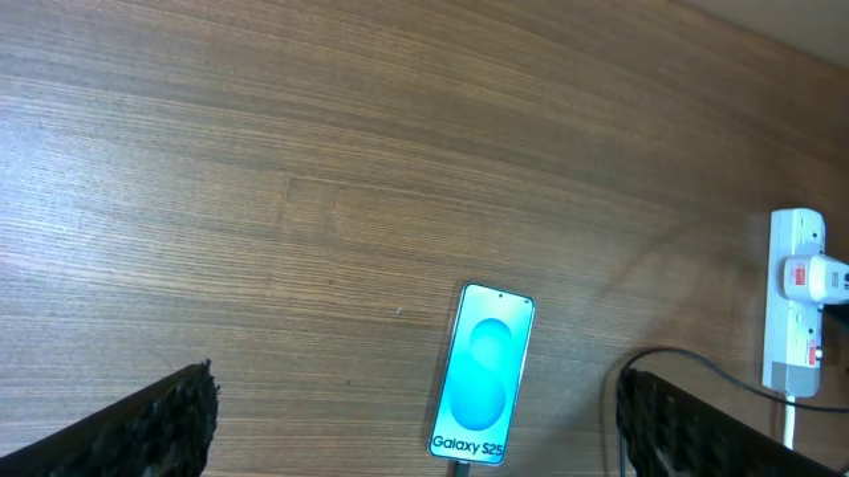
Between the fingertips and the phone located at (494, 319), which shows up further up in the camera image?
the phone located at (494, 319)
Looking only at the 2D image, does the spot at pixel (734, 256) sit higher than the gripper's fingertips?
yes
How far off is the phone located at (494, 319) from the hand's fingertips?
approximately 28.6 cm
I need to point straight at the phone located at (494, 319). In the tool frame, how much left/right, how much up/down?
5.9 cm to the right, 15.4 cm down
